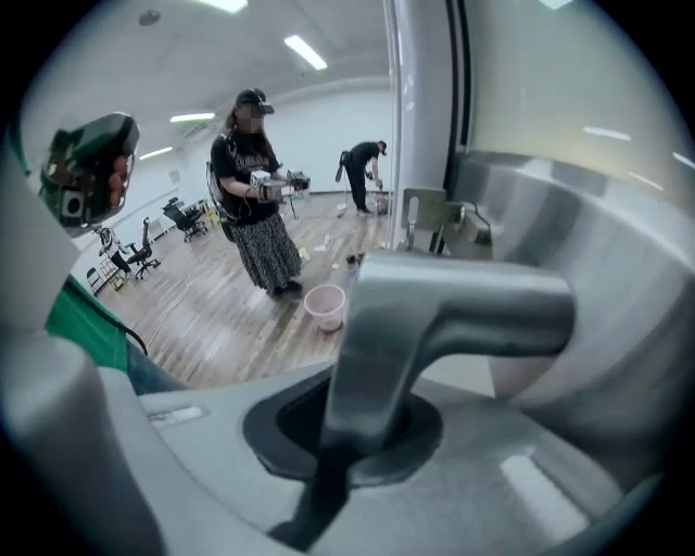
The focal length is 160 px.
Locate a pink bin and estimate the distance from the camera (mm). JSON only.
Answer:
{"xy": [325, 306], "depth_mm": 1307}

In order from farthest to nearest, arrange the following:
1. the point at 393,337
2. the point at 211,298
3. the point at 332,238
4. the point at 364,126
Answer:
the point at 364,126
the point at 332,238
the point at 211,298
the point at 393,337

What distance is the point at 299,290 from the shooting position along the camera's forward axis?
156.4cm

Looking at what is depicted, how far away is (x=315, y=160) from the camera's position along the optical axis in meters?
3.511

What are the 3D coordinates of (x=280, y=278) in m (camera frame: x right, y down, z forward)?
(-0.613, -0.003, 1.403)

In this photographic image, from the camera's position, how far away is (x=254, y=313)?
1385 millimetres

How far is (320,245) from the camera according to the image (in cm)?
214.0

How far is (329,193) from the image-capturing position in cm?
410.7

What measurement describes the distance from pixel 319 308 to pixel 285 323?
1.069 feet

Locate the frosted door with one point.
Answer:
(575, 109)

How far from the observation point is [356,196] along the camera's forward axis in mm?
2682

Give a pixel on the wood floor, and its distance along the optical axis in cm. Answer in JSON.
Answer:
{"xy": [205, 315], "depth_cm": 137.0}

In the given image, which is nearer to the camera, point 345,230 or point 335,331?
point 335,331

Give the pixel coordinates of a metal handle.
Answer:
(445, 308)

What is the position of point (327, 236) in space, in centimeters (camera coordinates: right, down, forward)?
(-31.7, -61.9, 232.1)

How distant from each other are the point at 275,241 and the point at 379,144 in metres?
2.238

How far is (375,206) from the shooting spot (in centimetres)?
315.0

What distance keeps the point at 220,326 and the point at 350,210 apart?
285.9 cm

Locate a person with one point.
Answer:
[256,206]

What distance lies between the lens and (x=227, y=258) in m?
2.159

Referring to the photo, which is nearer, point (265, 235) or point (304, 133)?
point (265, 235)

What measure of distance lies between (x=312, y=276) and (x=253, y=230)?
2.512 ft

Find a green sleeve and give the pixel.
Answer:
[91,327]
